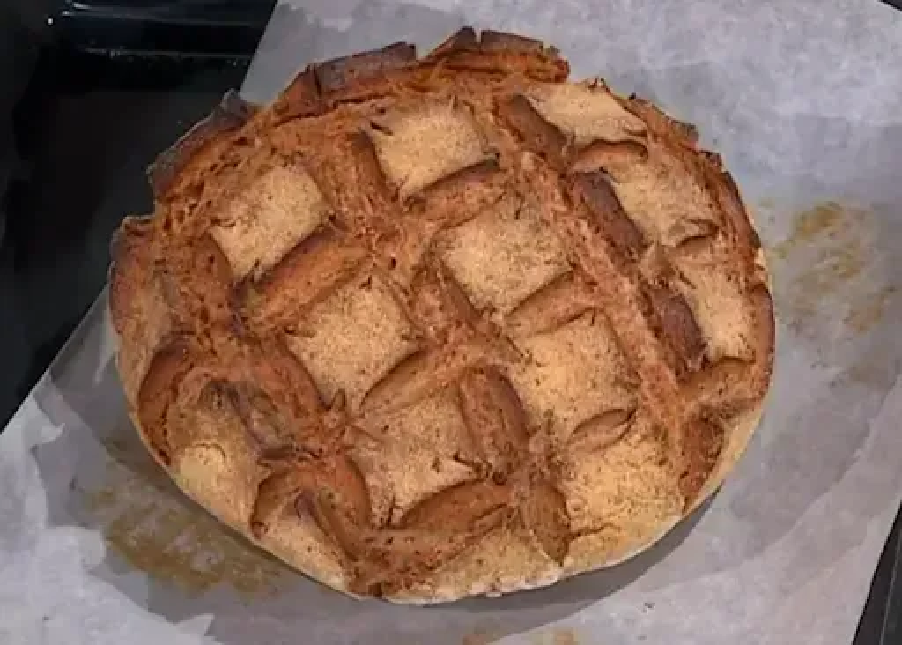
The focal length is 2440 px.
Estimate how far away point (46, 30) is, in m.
1.141
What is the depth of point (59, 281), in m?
1.057
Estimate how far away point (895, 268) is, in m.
1.024
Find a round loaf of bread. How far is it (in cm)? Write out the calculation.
Position in the image: (444, 319)
Opposite edges: (111, 309), (772, 330)
Span in pixels = sqrt((772 - 111)**2 + (330 - 309)**2) = 661 px
Real span ~ 24.5 cm
Distance = focal length * real span / span in pixels = 2440 * 24.5 / 661 = 90.4 cm
